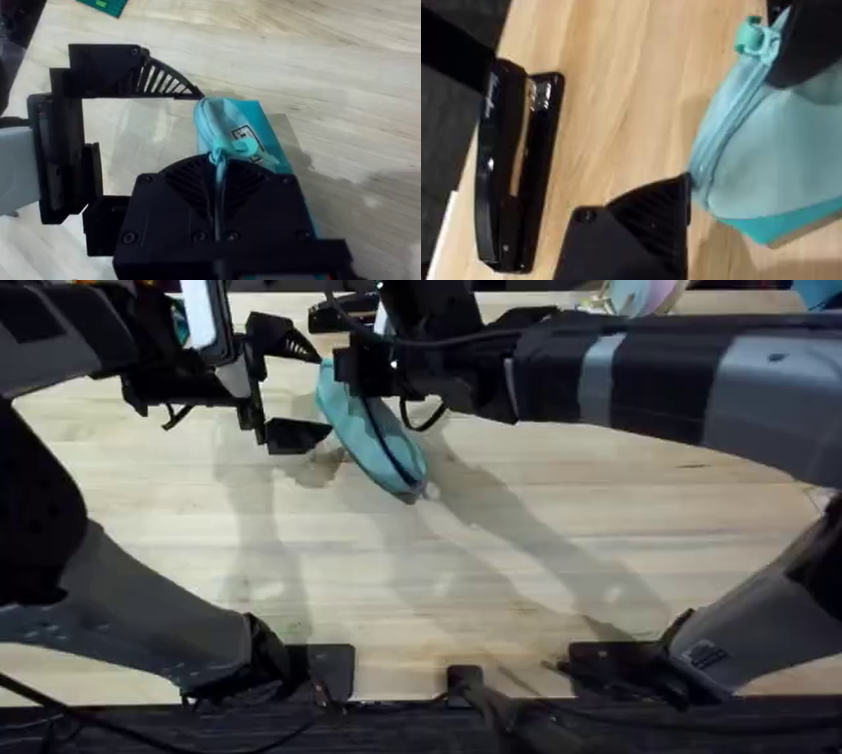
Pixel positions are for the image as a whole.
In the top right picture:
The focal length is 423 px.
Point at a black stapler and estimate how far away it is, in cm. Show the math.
Pixel: (510, 165)
Edge pixels: (493, 268), (527, 72)
Apparent size = sqrt((527 - 493)^2 + (268 - 72)^2) = 199 px
Real size ≈ 16.9 cm
Distance = focal length * real size / apparent size = 423 * 16.9 / 199 = 35.9 cm
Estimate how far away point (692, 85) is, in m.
0.348
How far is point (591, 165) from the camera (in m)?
0.366
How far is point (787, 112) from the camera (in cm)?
18.8
